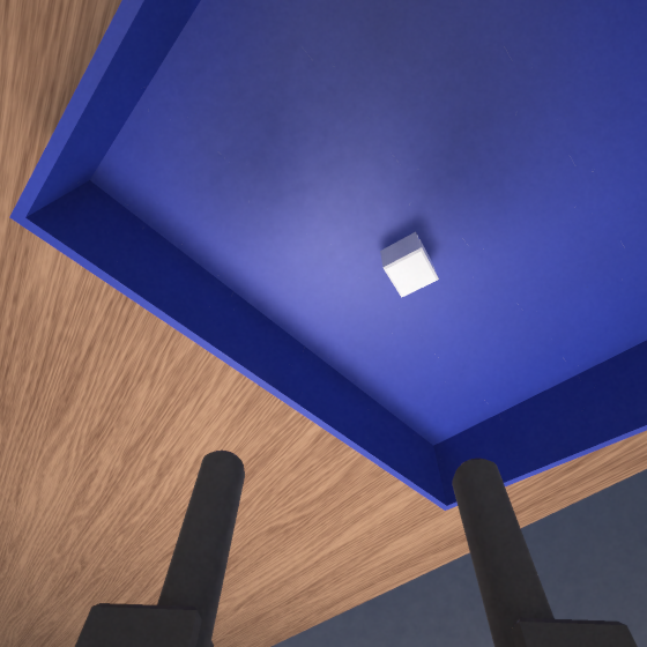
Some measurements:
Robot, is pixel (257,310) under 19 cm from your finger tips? Yes.
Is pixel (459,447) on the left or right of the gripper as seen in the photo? Right.
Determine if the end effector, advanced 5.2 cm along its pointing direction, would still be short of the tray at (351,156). Yes.
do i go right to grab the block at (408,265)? Yes.
